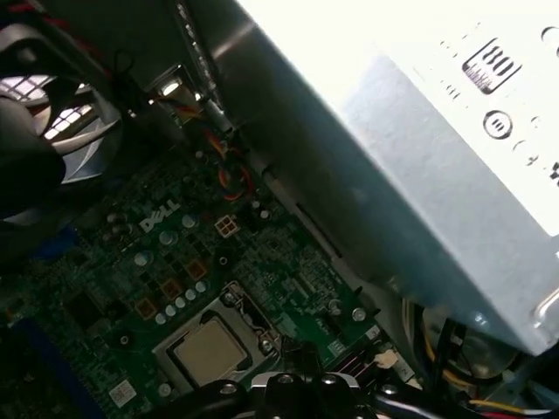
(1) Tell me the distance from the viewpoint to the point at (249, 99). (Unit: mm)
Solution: about 136 millimetres
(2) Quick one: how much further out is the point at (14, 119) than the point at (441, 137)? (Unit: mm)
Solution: about 37 millimetres
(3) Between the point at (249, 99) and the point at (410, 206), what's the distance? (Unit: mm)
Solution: about 87 millimetres
